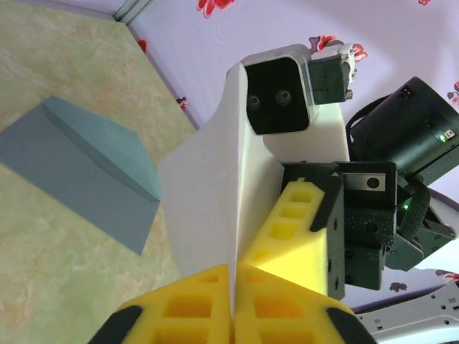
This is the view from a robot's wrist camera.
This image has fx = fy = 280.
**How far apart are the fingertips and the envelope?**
13.9in

